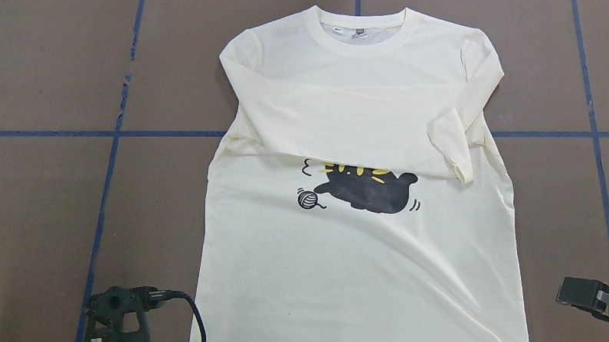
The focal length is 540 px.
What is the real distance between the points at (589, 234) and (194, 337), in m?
0.618
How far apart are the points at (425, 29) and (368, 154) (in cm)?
27.4
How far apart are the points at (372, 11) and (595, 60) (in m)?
0.410
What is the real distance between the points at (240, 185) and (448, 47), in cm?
43.9
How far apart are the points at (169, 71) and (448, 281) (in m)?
0.598
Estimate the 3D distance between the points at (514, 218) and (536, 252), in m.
0.063
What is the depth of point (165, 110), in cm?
90.6
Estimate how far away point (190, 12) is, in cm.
98.1
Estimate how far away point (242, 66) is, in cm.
91.7
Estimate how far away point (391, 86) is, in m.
0.931
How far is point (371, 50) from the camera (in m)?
0.953
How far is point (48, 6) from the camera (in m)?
0.983
